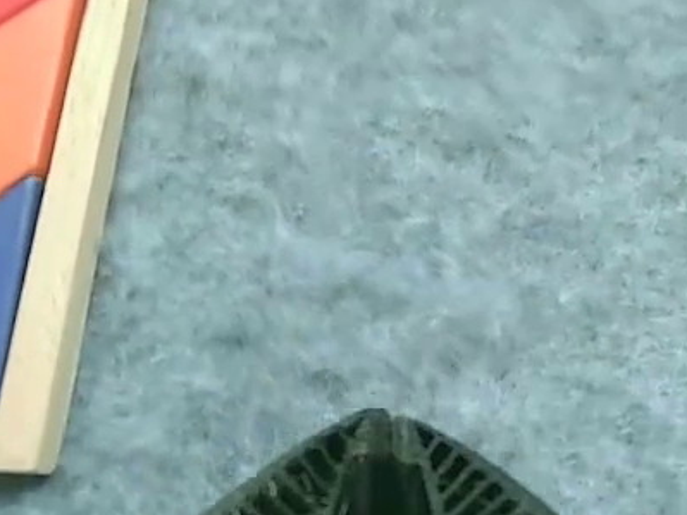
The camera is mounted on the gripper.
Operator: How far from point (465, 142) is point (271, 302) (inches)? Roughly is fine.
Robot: 2 in.
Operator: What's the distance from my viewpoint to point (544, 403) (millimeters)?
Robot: 150 mm.
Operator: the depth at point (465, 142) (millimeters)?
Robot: 173 mm.
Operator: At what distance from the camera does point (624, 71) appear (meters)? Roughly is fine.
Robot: 0.18 m.
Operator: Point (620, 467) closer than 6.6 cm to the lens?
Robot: No.
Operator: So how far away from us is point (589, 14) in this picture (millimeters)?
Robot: 182 mm.
